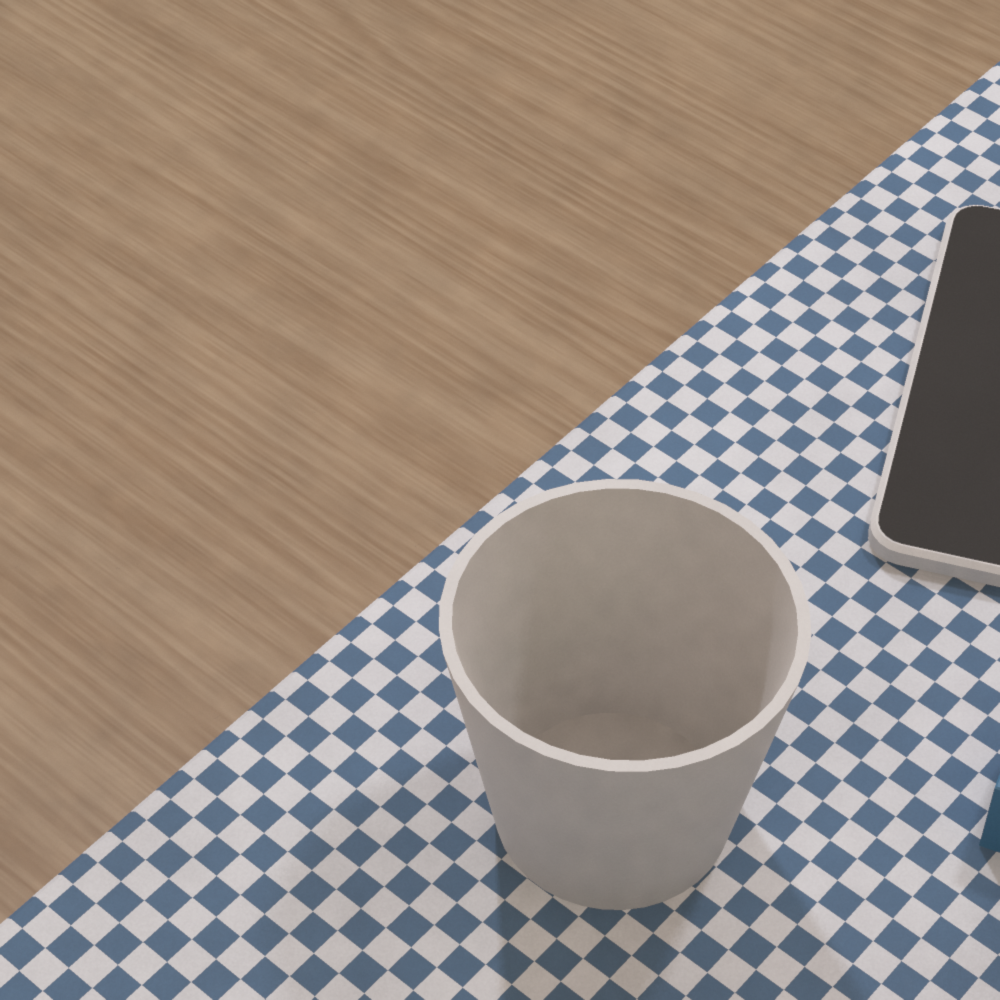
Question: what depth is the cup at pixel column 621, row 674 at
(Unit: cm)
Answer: approx. 63.3 centimetres

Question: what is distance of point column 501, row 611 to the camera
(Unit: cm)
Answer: approx. 60.1 centimetres

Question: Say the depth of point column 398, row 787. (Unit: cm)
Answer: approx. 63.1 centimetres

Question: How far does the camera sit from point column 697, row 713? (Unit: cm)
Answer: approx. 62.8 centimetres

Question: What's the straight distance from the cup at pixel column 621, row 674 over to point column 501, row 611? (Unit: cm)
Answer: approx. 4.8 centimetres

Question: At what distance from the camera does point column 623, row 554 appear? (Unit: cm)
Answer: approx. 60.7 centimetres

